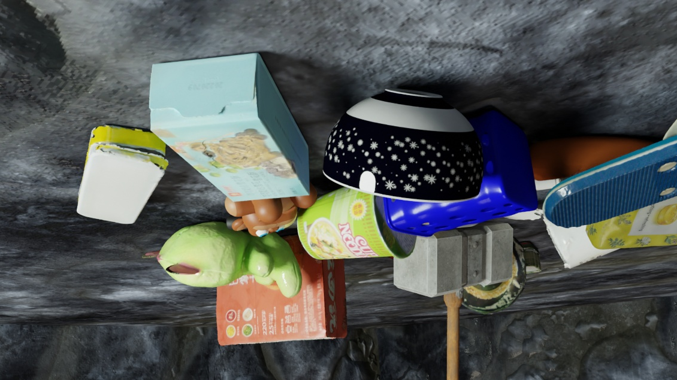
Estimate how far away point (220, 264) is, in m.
0.723
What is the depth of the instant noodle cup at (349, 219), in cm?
60.4
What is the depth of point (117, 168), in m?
0.523
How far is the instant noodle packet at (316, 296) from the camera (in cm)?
88.2
